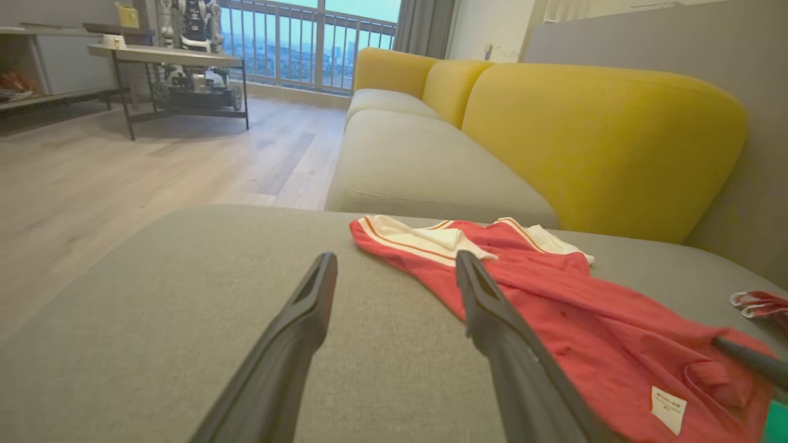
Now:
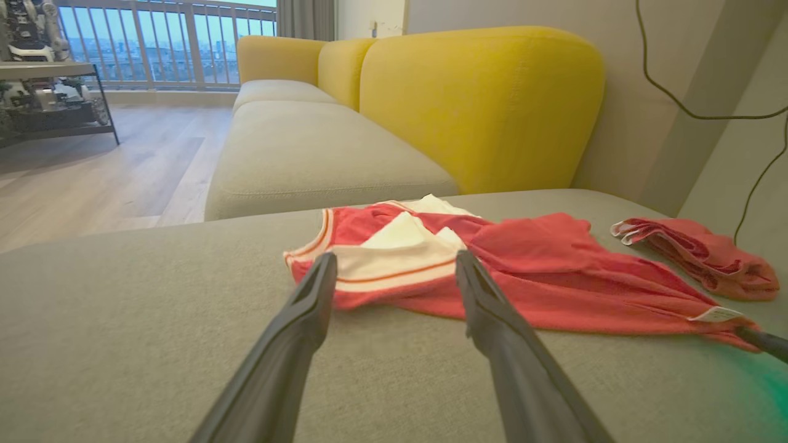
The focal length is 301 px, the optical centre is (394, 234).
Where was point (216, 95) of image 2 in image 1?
[329, 97]
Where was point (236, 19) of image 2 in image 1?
[360, 31]
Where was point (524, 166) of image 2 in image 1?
[636, 213]
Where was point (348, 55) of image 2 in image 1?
[459, 75]
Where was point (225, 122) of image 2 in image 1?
[334, 123]
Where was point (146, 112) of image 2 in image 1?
[270, 104]
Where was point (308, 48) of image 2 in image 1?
[420, 64]
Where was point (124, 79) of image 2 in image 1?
[257, 73]
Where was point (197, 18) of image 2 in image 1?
[326, 27]
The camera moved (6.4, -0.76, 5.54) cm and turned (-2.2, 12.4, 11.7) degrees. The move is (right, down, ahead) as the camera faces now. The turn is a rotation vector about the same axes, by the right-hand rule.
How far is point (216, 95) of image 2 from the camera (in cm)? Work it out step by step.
Same point in image 1: (329, 97)
Lens distortion: small
Without the rotation = (329, 97) rotated by (2.2, -12.4, -11.7) degrees = (223, 95)
Disparity in x = 223 - 216 = 7 px, too small to triangulate
Depth ~ 306.4 cm
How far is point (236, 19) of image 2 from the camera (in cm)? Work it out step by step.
Same point in image 1: (360, 31)
Lens distortion: small
Without the rotation = (360, 31) rotated by (2.2, -12.4, -11.7) degrees = (243, 19)
Disparity in x = 243 - 236 = 7 px, too small to triangulate
Depth ~ 297.1 cm
